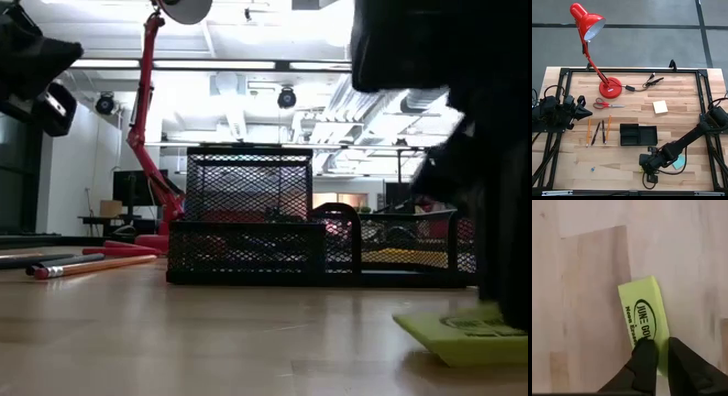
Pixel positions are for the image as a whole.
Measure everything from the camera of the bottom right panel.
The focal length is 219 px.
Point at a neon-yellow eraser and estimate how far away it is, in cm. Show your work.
Location: (645, 324)
Edges: (628, 333), (667, 323)
Span in pixels = √((667 - 628)² + (333 - 323)²) = 40 px
Physical span ≈ 2.0 cm
Distance = focal length · physical span / span in pixels = 219 · 2.0 / 40 = 10.9 cm
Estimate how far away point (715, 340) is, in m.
0.109
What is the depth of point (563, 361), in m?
0.131
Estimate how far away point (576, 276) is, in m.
0.129
